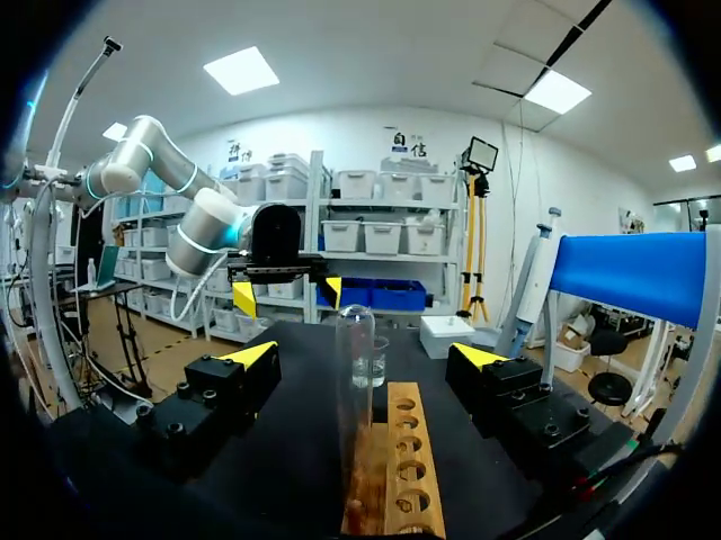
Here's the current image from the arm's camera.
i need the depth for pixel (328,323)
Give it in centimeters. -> 204.7cm.
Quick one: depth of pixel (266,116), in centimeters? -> 237.6cm.
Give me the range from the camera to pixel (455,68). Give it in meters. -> 1.456m.
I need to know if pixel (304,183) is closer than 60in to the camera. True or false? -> False.
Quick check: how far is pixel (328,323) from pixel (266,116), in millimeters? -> 2560mm.
